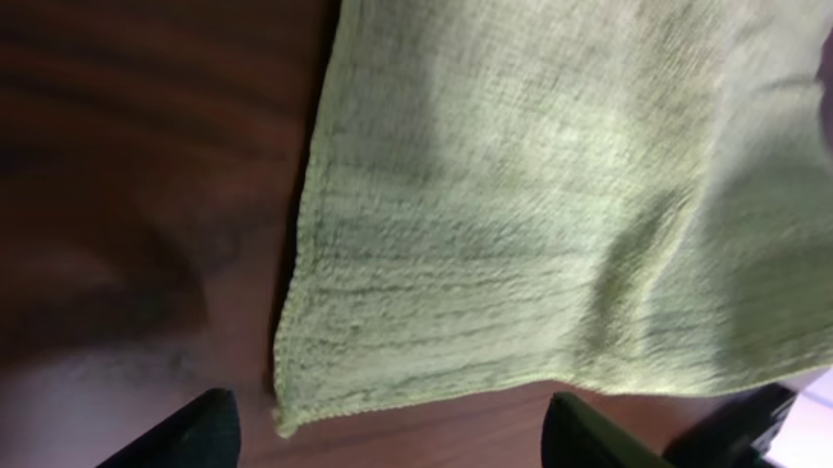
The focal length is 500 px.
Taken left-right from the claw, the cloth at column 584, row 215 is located 0.071 m to the right.
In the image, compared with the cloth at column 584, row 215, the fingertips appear lower.
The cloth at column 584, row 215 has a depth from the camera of 0.176 m.
